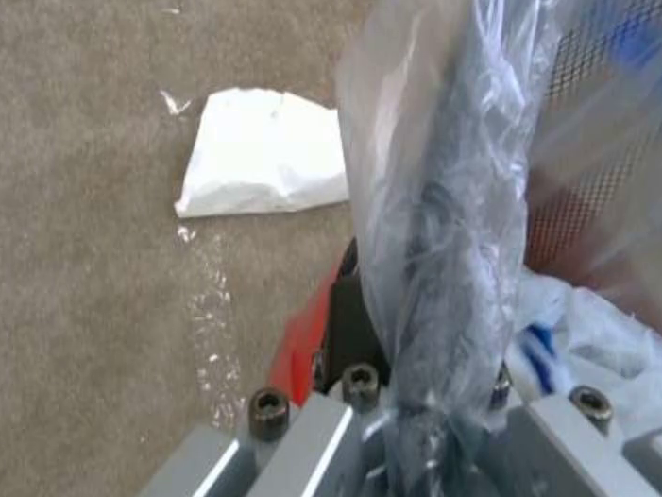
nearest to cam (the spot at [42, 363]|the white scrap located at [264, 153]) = the spot at [42, 363]
